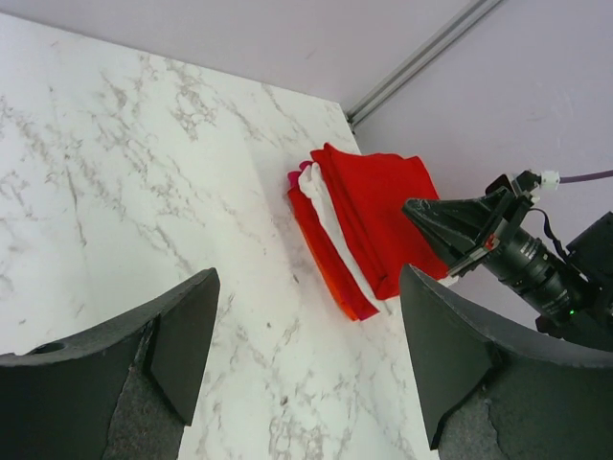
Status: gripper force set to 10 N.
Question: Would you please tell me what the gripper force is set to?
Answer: It is set to 10 N.

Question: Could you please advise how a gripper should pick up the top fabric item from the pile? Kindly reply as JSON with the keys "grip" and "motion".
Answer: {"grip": "pinch only the top item gently near an edge", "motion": "lift slowly, keeping its layers together"}

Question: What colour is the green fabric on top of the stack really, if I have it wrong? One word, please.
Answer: Red

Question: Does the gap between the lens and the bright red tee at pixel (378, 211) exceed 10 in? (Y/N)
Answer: Y

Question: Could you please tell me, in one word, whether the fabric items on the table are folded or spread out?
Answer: Folded

